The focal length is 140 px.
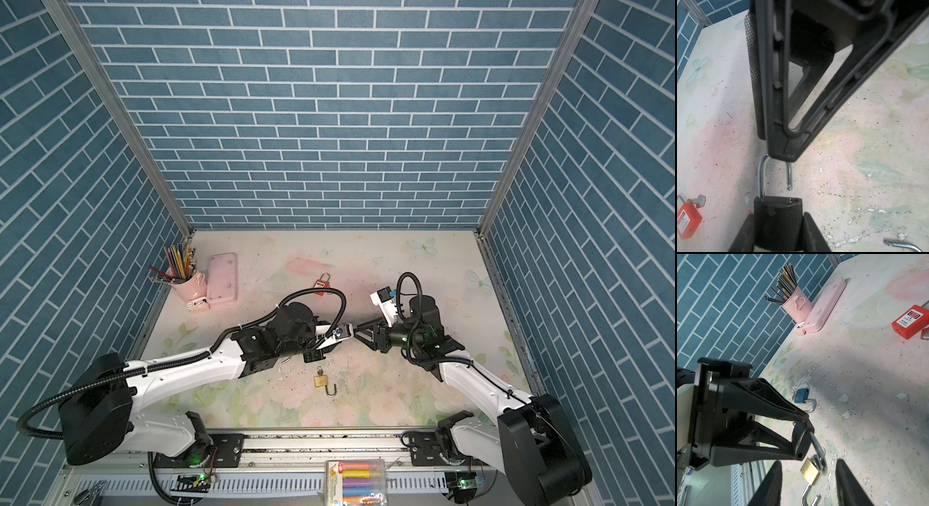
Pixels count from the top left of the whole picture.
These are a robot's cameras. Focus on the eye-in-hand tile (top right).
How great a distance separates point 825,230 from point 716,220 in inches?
7.58

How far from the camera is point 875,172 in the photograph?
20.5 centimetres

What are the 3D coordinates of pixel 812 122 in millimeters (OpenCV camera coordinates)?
(4, -1, 69)

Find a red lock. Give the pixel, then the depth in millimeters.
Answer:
(687,220), 215 millimeters

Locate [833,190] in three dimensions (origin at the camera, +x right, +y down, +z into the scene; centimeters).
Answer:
(4.2, 8.6, 20.6)

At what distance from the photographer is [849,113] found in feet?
0.811

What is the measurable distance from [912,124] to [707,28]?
70.7 cm

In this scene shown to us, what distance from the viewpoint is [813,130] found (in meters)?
0.071

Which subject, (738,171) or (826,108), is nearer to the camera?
(826,108)

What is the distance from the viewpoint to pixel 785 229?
0.080 meters

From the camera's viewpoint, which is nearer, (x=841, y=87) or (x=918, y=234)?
(x=841, y=87)

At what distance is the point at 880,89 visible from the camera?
0.251 meters

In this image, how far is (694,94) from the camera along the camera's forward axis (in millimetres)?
391

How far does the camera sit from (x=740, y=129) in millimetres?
290

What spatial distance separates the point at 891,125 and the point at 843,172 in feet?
0.299

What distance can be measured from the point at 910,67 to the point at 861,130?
0.382ft

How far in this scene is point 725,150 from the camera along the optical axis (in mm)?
280

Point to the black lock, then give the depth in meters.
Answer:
(777, 215), 0.081 meters

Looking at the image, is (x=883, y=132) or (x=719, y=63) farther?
(x=719, y=63)
